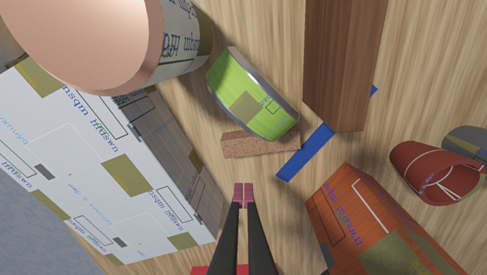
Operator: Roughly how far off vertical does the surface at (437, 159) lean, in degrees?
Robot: 6
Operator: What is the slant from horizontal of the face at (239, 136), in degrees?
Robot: 89
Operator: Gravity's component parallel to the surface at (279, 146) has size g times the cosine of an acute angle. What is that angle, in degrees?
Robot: 90
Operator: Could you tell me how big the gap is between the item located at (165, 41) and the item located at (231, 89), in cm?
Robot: 1.1
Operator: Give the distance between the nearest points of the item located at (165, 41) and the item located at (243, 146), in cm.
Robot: 7.7
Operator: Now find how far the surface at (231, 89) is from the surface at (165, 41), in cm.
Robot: 5.2
